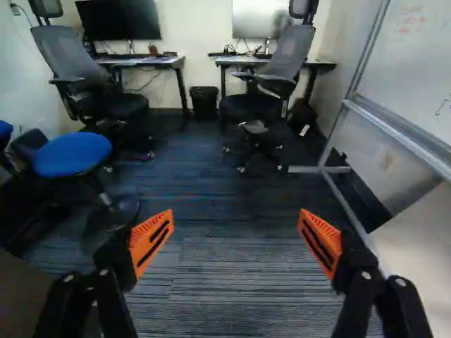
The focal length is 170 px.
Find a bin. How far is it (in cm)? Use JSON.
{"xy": [204, 103], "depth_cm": 222.4}
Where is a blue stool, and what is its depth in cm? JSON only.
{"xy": [72, 155], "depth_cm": 75.7}
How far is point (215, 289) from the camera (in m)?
0.843
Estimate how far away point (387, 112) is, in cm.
79.8
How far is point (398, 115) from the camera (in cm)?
74.5
